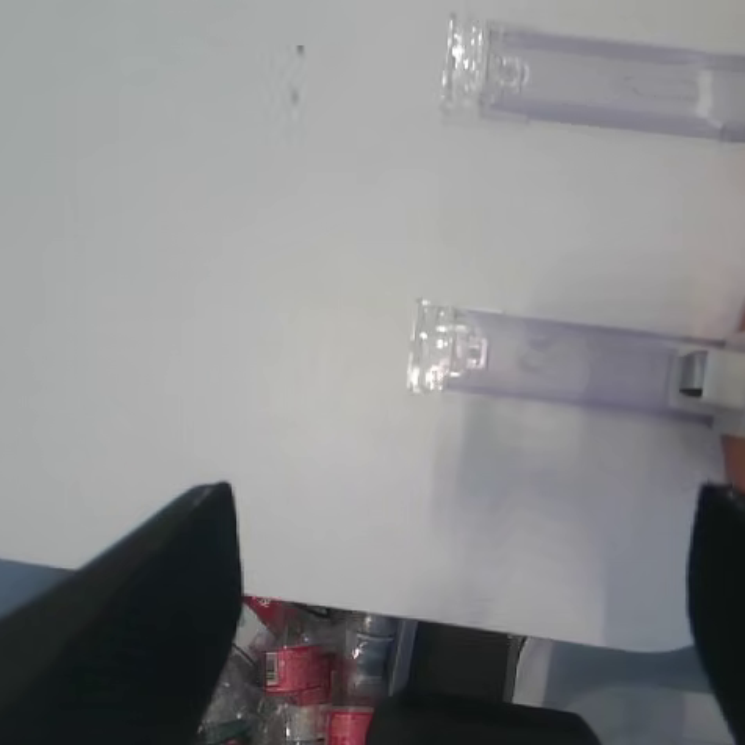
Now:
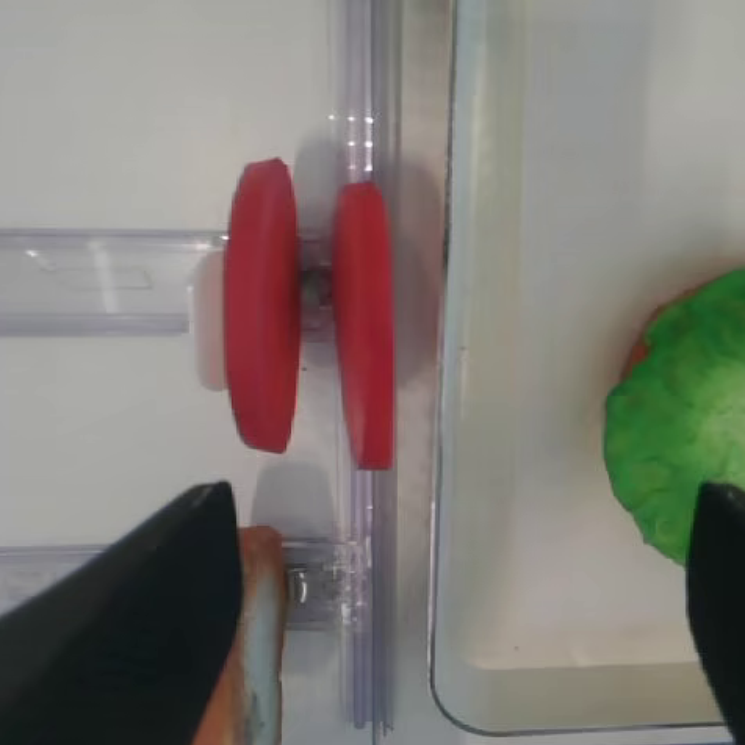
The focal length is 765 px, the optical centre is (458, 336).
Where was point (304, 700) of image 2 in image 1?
out of view
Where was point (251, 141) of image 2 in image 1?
out of view
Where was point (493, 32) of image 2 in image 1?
out of view
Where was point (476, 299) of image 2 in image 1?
out of view
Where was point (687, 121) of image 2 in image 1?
out of view
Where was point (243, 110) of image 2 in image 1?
out of view
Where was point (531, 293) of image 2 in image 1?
out of view
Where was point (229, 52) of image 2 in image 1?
out of view
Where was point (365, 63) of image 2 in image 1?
out of view
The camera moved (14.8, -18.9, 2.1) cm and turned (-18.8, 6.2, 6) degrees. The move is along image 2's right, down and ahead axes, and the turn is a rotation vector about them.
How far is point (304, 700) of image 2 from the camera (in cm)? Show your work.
In image 1: out of view, so can't triangulate
Depth ≈ 30.6 cm
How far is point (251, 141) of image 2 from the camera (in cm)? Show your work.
In image 1: out of view, so can't triangulate
Depth ≈ 24.3 cm
